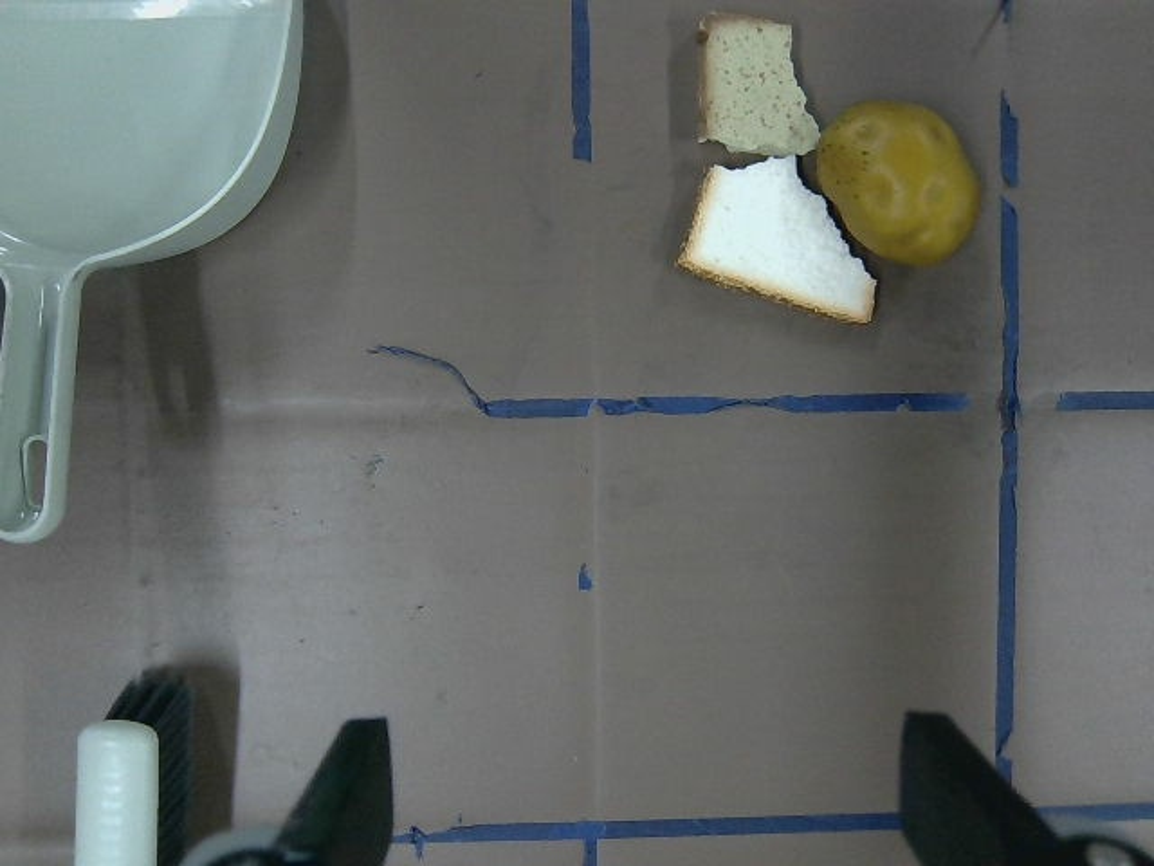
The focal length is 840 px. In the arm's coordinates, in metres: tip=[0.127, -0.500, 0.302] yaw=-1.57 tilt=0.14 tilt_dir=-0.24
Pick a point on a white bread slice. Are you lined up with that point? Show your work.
White bread slice: at (767, 239)
Spot straight below the gripper: (586, 549)
Gap right in the picture ≈ 0.098 m
Gap up in the picture ≈ 0.167 m
Picture right, in the arm's axes = (cos(yaw), sin(yaw)) = (cos(-1.57), sin(-1.57)) = (0.001, -1.000)
Picture up, in the arm's axes = (-sin(yaw), cos(yaw)) = (1.000, 0.001)
Move = gap right · picture right + gap up · picture up = 0.098 · (0.001, -1.000) + 0.167 · (1.000, 0.001) = (0.167, -0.098) m
Target = tip + move = (0.127, -0.500) + (0.167, -0.098) = (0.294, -0.598) m
Length of the move = √(0.167² + (-0.098)²) = 0.194 m
Lined up (within 0.02 m)? 0.194 ≥ 0.02, so no
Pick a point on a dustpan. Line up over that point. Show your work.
Dustpan: at (146, 109)
Spot straight below the gripper: (586, 549)
Gap right in the picture ≈ -0.232 m
Gap up in the picture ≈ 0.243 m
Picture right, in the arm's axes = (cos(yaw), sin(yaw)) = (cos(-1.57), sin(-1.57)) = (0.001, -1.000)
Picture up, in the arm's axes = (-sin(yaw), cos(yaw)) = (1.000, 0.001)
Move = gap right · picture right + gap up · picture up = -0.232 · (0.001, -1.000) + 0.243 · (1.000, 0.001) = (0.243, 0.232) m
Target = tip + move = (0.127, -0.500) + (0.243, 0.232) = (0.370, -0.268) m
Length of the move = √(0.243² + 0.232²) = 0.336 m
Lined up already (within 0.02 m)? 0.336 ≥ 0.02, so no
